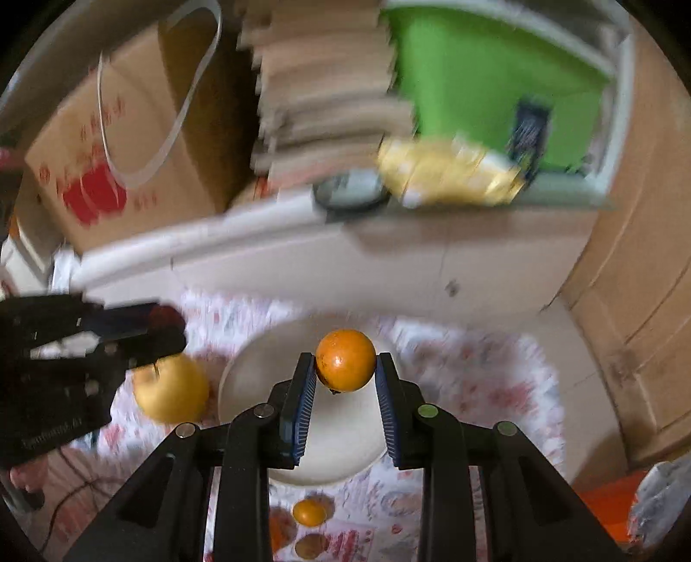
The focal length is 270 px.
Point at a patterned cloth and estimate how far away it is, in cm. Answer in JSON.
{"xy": [486, 377], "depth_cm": 25.5}
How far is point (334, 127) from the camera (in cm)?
30.0
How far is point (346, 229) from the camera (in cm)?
35.0
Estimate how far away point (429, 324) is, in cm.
30.7
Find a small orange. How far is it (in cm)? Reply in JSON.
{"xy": [346, 356], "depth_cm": 11.0}
